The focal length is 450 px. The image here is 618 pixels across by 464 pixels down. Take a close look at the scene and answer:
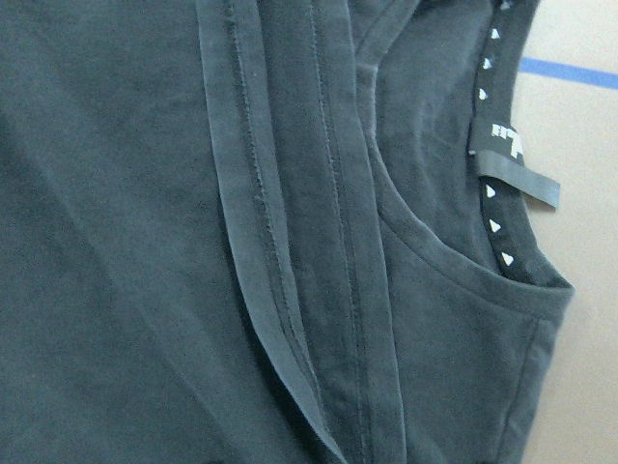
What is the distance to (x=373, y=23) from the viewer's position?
0.859 ft

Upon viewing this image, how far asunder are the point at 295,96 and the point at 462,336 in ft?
0.52

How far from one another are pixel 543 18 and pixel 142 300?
28.2cm

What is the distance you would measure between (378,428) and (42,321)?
0.17m

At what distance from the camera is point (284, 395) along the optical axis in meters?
0.22

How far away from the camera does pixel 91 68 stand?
0.795 feet

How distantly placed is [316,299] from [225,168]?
0.08 meters

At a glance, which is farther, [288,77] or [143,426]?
[288,77]

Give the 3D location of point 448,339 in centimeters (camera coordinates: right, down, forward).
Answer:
(7.3, 5.7, 23.4)

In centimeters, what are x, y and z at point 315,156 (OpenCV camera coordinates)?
(0.3, -4.1, 24.5)

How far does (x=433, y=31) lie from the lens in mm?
259

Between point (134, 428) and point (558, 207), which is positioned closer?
point (134, 428)

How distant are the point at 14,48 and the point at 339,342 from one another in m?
0.23

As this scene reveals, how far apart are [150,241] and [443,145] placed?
0.17 meters

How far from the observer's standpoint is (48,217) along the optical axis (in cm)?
22.5

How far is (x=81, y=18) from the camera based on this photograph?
0.25 metres

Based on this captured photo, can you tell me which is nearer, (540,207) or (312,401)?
(312,401)

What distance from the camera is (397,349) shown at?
0.757 ft

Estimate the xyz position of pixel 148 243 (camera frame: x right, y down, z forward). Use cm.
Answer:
(-8.3, 0.6, 22.8)

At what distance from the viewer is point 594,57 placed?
0.885 ft

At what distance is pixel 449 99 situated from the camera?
0.26m
